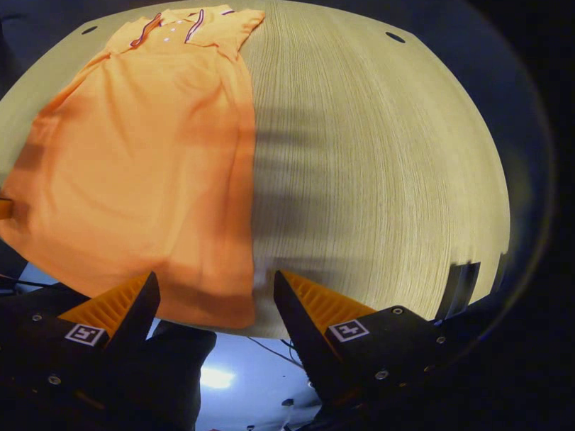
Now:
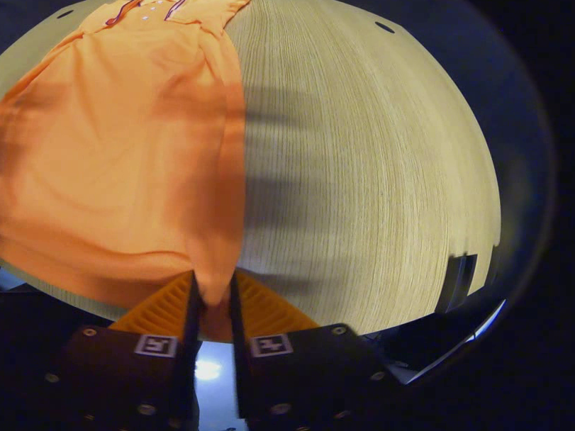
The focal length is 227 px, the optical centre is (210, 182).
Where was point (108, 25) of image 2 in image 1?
[133, 47]
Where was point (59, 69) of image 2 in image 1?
[90, 88]
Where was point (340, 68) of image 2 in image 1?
[347, 85]
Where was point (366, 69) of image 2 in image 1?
[373, 83]
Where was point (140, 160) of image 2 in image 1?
[165, 175]
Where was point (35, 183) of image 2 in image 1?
[71, 191]
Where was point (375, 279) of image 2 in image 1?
[372, 284]
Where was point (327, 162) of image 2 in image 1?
[328, 176]
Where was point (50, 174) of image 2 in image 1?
[86, 184]
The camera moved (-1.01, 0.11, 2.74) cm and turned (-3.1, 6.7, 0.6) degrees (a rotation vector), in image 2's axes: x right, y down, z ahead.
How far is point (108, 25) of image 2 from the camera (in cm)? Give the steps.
In image 1: (133, 47)
Lens distortion: too large to triangulate
Depth by eye ≈ 23.6 cm
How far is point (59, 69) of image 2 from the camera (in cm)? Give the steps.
In image 1: (90, 88)
Lens distortion: too large to triangulate
Depth by eye ≈ 20.6 cm
